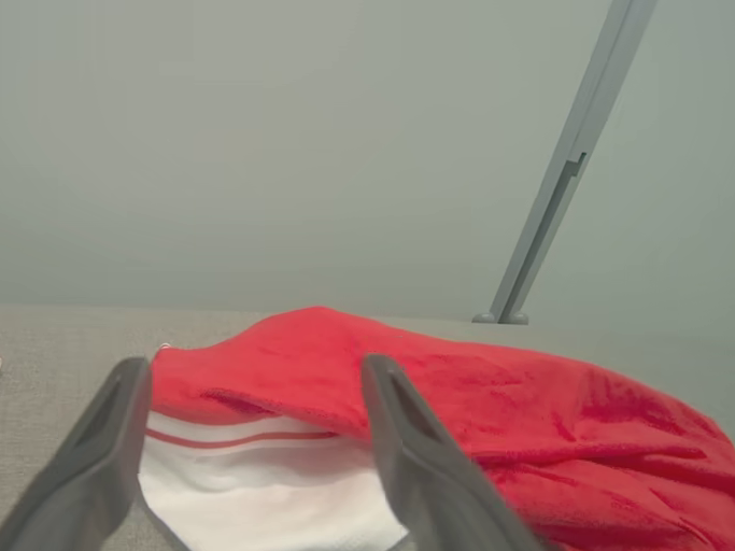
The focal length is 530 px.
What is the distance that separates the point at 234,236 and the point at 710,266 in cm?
83.7

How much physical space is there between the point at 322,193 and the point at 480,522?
67.1 cm

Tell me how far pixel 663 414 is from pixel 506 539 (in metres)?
0.333

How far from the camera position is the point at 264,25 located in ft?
2.001

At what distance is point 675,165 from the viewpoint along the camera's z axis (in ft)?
2.985

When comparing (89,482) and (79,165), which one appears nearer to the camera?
(89,482)

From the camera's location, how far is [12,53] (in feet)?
1.702

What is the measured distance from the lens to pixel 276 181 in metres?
0.688

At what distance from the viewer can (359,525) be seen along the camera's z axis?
0.715ft

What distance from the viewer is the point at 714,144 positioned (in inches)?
36.11

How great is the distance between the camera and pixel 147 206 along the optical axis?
2.092 feet

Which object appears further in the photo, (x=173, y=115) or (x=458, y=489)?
(x=173, y=115)

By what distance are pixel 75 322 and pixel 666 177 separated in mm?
886

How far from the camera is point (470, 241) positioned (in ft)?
2.758

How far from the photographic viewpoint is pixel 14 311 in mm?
348

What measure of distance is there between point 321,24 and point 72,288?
0.445m

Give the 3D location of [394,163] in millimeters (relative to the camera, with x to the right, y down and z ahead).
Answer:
(32, -148, 740)

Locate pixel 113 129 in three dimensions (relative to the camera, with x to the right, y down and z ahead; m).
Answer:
(-0.291, -0.171, 0.589)

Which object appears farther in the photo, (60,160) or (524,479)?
(60,160)

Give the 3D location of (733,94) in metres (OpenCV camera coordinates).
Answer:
(0.525, -0.261, 0.888)

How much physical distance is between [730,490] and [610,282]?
0.736 meters

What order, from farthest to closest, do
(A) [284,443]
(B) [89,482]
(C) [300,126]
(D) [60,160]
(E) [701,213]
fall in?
(E) [701,213] → (C) [300,126] → (D) [60,160] → (A) [284,443] → (B) [89,482]

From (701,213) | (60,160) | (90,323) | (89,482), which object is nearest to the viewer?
(89,482)
